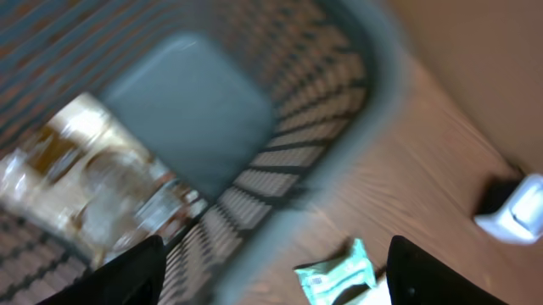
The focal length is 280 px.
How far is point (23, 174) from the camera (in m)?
0.33
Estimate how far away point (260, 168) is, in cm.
37.2
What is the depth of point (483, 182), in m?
0.59
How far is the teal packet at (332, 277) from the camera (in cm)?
47.7
